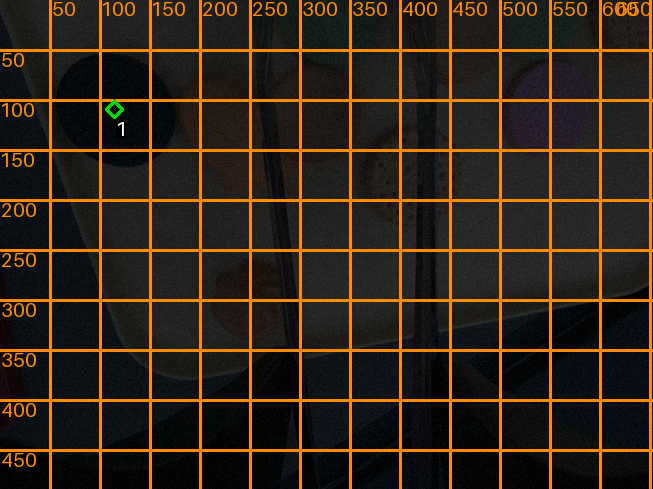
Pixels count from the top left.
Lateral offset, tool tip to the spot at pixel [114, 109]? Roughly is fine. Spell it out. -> Left eleven centimetres
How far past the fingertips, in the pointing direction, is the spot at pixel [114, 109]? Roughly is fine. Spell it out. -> Eleven centimetres
